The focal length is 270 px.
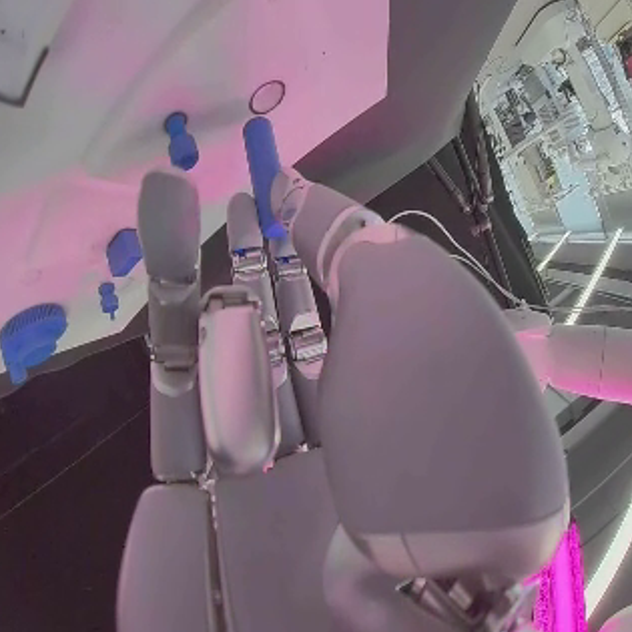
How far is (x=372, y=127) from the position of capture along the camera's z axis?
250mm

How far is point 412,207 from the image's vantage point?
0.61 meters

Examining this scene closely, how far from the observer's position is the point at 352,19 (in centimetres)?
10.7

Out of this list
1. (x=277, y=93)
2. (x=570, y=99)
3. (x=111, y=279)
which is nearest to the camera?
(x=277, y=93)

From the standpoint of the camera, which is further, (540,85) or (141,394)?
(540,85)

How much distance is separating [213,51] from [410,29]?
0.436ft

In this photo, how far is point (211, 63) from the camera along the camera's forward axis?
3.58 inches

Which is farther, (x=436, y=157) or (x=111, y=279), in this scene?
(x=436, y=157)

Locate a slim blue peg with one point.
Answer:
(259, 159)

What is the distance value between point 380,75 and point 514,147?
11.994ft

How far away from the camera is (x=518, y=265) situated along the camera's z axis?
4.176 ft

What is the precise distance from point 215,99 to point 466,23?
7.97 inches

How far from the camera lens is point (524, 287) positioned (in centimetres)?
127.6

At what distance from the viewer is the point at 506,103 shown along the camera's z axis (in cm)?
228.8

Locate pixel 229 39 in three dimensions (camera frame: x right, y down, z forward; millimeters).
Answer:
(-39, -89, 86)

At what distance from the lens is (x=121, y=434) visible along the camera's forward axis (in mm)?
683

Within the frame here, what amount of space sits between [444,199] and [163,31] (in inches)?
26.65

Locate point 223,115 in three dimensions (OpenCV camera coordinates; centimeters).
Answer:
(-5.1, -8.3, 12.4)
